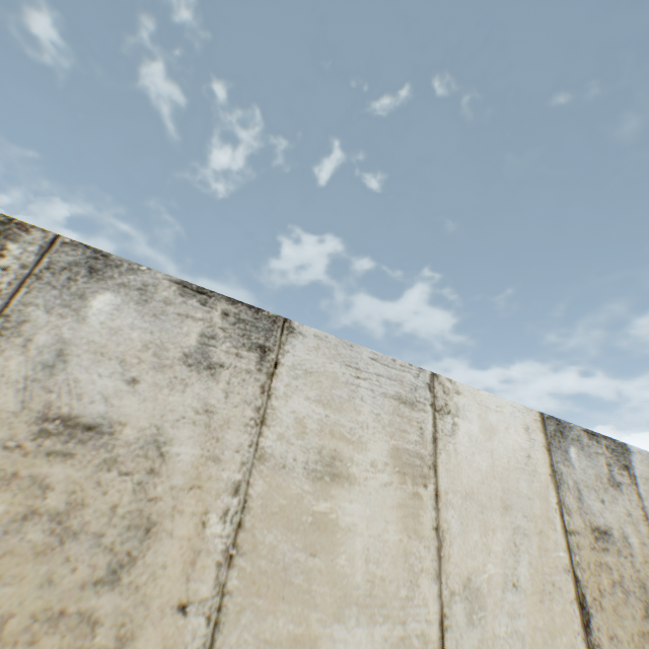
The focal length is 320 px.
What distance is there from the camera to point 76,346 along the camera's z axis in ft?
4.85

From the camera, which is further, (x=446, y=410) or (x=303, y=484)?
(x=446, y=410)

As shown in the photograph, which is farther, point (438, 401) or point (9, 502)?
point (438, 401)

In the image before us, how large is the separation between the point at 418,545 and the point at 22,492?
1.89m

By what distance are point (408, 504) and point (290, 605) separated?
0.82m

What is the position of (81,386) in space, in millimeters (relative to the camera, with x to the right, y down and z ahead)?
(-1069, 274, 1428)

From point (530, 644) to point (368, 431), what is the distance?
1.57 meters

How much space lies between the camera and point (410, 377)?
2.32 meters

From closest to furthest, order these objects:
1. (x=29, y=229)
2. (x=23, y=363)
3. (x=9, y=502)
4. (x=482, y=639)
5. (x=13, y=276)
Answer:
(x=9, y=502), (x=23, y=363), (x=13, y=276), (x=29, y=229), (x=482, y=639)

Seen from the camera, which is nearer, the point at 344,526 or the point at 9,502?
the point at 9,502

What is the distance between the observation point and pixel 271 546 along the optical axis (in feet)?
4.98

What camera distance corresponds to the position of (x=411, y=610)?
1.69 m

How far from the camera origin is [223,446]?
5.23 ft

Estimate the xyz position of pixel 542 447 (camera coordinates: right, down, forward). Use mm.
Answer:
(1794, 1016, 2676)

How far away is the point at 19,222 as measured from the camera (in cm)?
157

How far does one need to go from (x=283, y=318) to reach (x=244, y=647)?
1.53m

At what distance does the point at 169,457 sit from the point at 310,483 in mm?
713

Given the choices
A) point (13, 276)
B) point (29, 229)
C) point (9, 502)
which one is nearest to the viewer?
point (9, 502)

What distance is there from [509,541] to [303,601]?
58.7 inches

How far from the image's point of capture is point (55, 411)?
1354mm

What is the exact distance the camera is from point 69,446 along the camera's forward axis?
1.33 m

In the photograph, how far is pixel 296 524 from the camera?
5.26 feet

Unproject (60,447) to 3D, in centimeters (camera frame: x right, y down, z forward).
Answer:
(-107, 50, 132)
